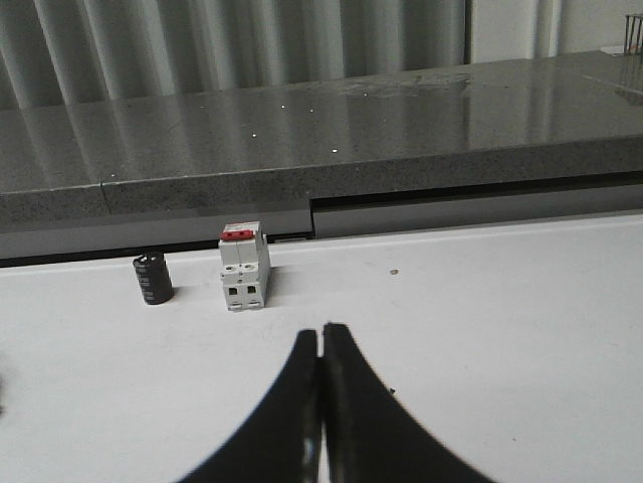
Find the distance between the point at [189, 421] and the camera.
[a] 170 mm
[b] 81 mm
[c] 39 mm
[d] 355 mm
[d] 355 mm
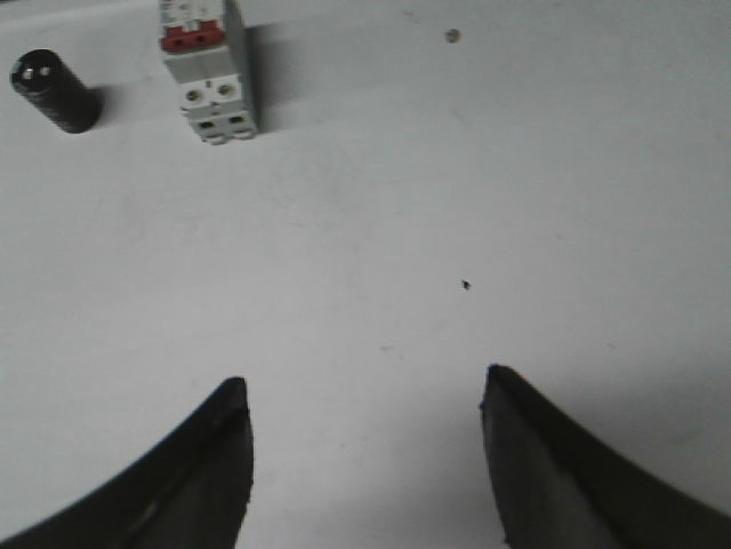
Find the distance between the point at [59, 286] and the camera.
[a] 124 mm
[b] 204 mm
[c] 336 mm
[c] 336 mm
